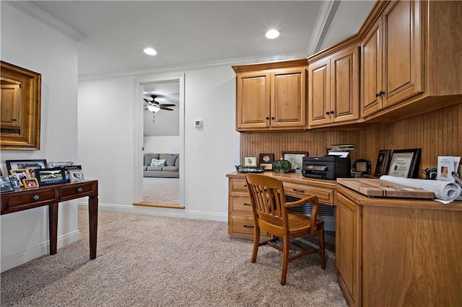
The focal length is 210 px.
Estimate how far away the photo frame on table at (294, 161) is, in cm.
292.4
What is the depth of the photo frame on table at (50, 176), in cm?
186.6
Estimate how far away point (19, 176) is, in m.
1.758
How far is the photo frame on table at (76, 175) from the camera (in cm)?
207.0
